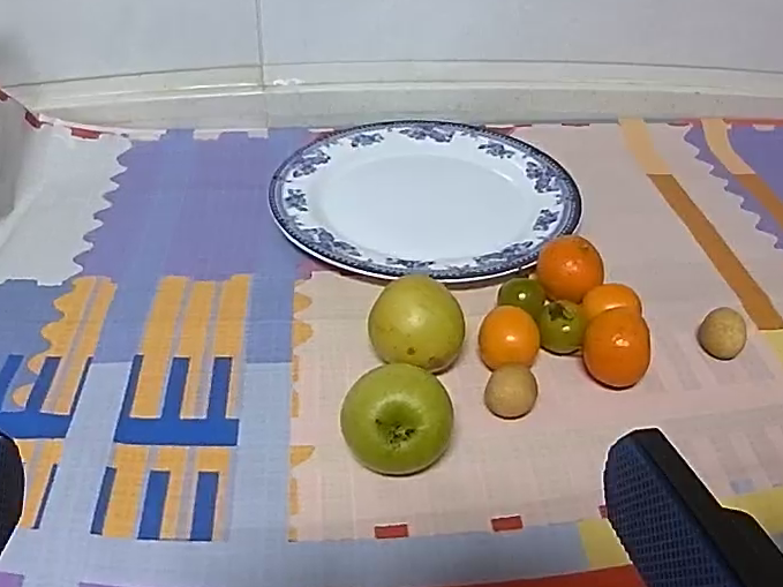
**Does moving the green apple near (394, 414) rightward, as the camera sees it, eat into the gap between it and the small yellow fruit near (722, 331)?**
yes

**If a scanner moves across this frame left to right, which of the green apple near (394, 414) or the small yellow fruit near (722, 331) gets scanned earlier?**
the green apple

